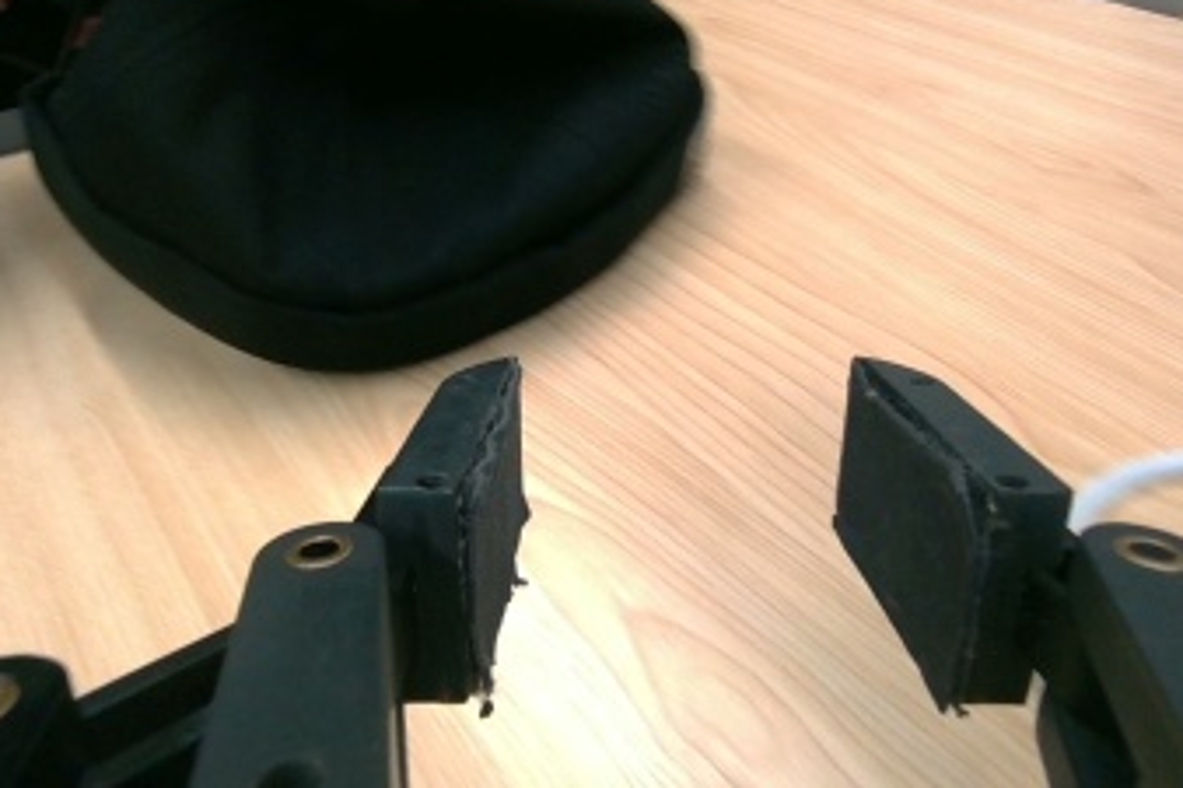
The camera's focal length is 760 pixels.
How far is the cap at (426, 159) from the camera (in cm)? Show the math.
Real span ~ 23.6 cm
Opposite edges: (36, 159), (687, 159)
Span in pixels = 687 - 36 = 651 px
Distance = focal length * real span / span in pixels = 760 * 23.6 / 651 = 27.6 cm
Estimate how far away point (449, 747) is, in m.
0.165
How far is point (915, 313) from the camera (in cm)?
25.7
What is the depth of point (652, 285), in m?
0.272
